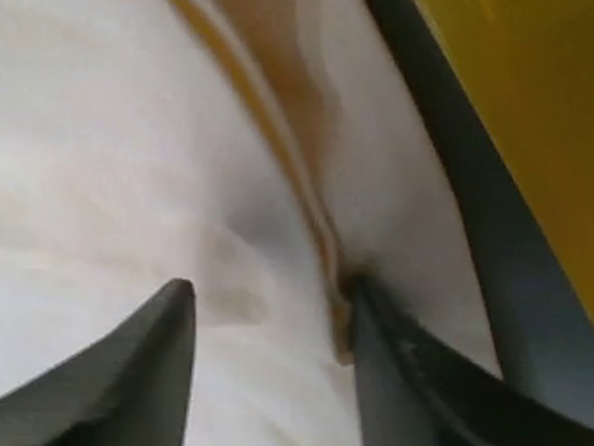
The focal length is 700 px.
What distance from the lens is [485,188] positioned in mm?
122

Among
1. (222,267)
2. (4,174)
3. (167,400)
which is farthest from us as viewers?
(4,174)

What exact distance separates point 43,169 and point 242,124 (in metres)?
0.068

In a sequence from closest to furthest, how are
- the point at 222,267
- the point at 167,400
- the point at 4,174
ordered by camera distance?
the point at 167,400, the point at 222,267, the point at 4,174

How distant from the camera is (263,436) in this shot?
188mm

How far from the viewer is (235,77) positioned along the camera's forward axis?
0.122 meters

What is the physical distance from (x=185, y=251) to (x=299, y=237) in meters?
0.036

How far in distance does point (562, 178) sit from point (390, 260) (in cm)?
4.5

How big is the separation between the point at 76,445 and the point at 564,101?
70mm

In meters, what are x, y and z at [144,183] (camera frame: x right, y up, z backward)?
(-0.034, 0.009, -0.154)

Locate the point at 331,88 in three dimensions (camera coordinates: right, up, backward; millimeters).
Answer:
(6, 23, -119)

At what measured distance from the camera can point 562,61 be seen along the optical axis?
87 mm

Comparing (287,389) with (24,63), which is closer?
(24,63)

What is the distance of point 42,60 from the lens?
145 millimetres

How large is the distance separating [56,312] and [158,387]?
0.359 feet

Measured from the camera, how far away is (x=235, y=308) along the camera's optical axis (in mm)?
163

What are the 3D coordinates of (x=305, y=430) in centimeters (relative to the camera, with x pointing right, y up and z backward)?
(0.2, -5.2, -17.9)

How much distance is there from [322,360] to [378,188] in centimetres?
5.1

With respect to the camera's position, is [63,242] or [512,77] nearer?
[512,77]

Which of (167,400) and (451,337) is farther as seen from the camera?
(451,337)

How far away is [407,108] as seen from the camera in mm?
115

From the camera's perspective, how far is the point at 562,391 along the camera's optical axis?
133 mm

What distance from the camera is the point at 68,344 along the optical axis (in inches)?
8.12
